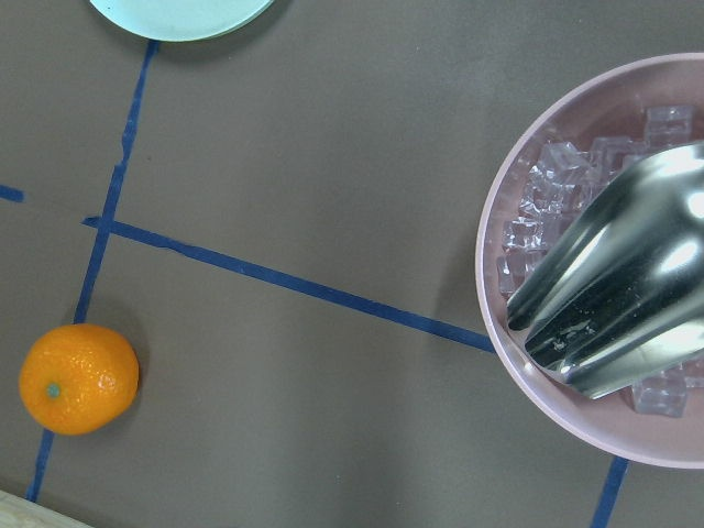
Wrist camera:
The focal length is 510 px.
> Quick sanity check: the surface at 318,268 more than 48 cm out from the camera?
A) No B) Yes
A)
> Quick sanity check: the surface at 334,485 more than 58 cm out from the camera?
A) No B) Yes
A)
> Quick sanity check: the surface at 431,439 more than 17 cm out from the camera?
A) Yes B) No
A)
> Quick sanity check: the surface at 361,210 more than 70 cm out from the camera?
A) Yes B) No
B)
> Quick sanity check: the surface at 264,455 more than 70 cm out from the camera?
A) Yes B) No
B)
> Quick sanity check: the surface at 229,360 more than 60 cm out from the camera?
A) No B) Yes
A)
